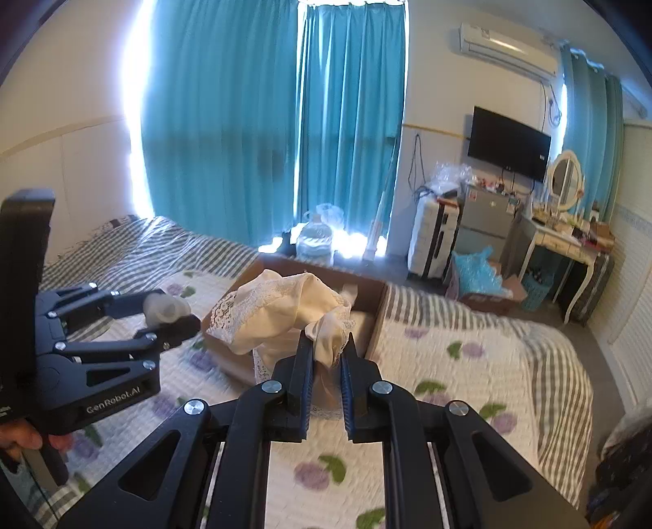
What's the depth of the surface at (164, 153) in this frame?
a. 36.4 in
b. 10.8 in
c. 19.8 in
a. 36.4 in
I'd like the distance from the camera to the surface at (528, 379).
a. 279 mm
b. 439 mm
a. 279 mm
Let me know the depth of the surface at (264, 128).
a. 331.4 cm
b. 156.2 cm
b. 156.2 cm
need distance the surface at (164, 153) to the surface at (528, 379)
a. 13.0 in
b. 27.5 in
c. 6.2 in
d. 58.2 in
d. 58.2 in
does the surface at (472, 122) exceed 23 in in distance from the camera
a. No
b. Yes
b. Yes
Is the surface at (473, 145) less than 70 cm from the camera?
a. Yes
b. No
b. No
